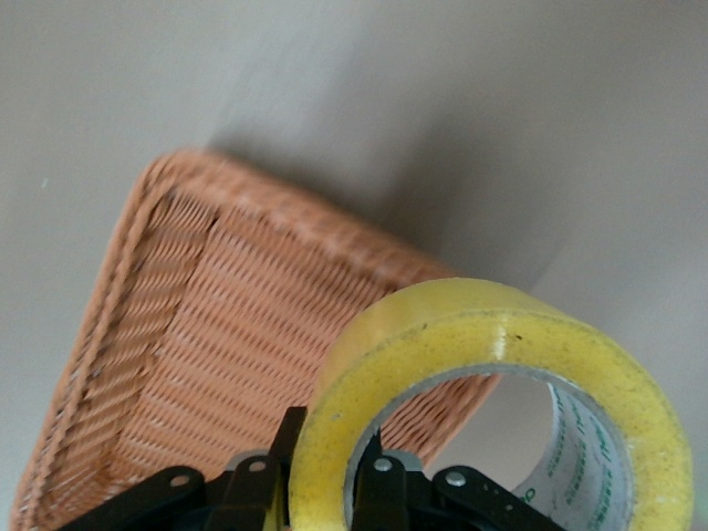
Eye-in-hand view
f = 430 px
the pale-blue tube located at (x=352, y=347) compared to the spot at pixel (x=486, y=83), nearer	not visible
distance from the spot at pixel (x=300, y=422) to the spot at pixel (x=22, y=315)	0.284 metres
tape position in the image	(x=476, y=333)
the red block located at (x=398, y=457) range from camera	no red block in this image
